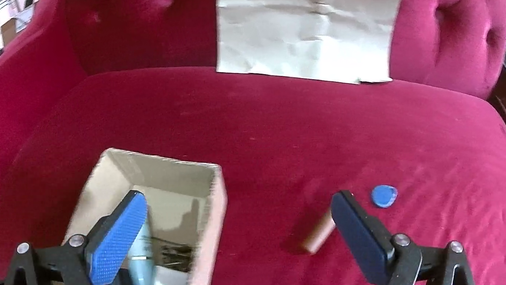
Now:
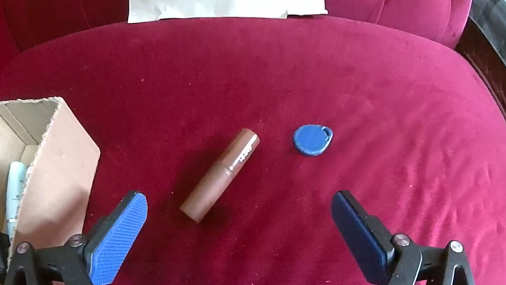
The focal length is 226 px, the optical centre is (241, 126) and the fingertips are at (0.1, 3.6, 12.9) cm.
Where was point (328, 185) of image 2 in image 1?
[392, 228]
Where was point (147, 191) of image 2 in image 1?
[272, 232]
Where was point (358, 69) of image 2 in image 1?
[414, 135]
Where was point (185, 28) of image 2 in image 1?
[278, 87]
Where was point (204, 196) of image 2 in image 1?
[317, 237]
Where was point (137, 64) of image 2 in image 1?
[242, 119]
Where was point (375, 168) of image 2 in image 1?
[421, 216]
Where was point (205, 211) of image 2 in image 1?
[318, 247]
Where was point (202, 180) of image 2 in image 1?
[316, 227]
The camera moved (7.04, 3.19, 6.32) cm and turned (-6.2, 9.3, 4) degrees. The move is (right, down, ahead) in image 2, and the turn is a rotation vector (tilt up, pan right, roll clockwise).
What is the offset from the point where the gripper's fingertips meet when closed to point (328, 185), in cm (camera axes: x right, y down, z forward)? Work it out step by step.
Same point in image 1: (392, 228)
Lens distortion: too large to triangulate
Estimated depth ≈ 15.3 cm
Right of the camera ≈ 6.4 cm
Down from the camera ≈ 4.3 cm
From the fingertips = (right, down, depth) - fingertips = (6.4, 4.3, 15.3) - (0.1, 3.6, 12.9) = (6.3, 0.7, 2.4) cm
Between the fingers? no
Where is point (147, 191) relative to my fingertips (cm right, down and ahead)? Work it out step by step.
Same point in image 1: (272, 232)
Lens distortion: too large to triangulate
Estimated depth ≈ 15.1 cm
Right of the camera ≈ -6.9 cm
Down from the camera ≈ 4.7 cm
From the fingertips = (right, down, depth) - fingertips = (-6.9, 4.7, 15.1) - (0.1, 3.6, 12.9) = (-7.0, 1.1, 2.2) cm
Between the fingers? no
